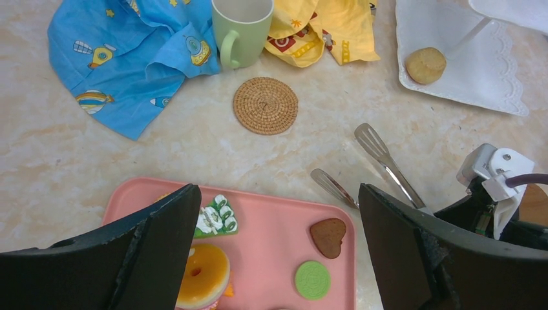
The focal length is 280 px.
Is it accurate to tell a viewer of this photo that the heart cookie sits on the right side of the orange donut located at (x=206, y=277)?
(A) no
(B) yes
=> (B)
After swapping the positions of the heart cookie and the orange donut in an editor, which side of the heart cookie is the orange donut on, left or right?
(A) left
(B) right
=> (B)
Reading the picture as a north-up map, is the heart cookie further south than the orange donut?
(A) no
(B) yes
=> (A)
